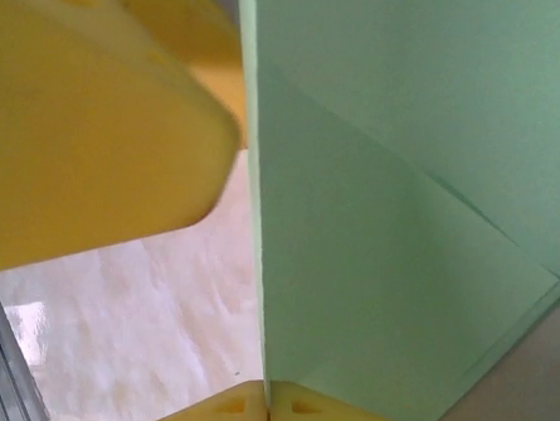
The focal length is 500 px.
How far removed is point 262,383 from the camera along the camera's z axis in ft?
0.290

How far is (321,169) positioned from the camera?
99mm

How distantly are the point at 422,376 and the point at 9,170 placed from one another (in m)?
0.074

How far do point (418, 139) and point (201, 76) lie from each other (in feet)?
0.148

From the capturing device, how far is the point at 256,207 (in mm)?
107

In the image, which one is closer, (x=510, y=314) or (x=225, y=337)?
(x=510, y=314)

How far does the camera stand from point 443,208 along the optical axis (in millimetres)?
84

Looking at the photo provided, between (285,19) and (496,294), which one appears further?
(285,19)

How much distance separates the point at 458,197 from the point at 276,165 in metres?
0.038

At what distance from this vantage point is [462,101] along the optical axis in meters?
0.080

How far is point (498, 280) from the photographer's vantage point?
7.8 cm

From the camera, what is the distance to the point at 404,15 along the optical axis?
85 millimetres

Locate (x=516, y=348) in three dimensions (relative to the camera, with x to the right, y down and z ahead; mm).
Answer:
(38, 22, 79)

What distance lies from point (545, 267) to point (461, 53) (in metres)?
0.035

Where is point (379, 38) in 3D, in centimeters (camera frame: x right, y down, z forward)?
(1.8, -3.1, 8.9)

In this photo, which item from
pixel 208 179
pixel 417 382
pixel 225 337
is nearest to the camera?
pixel 208 179

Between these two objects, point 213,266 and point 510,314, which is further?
point 213,266

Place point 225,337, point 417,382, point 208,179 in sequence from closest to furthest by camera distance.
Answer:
1. point 208,179
2. point 417,382
3. point 225,337

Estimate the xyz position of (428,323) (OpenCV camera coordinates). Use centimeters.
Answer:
(2.6, 2.0, 8.7)

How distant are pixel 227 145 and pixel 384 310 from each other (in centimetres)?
4.7

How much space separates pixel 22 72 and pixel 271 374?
82 mm

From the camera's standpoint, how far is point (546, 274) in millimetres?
75

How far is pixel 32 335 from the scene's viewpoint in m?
0.240
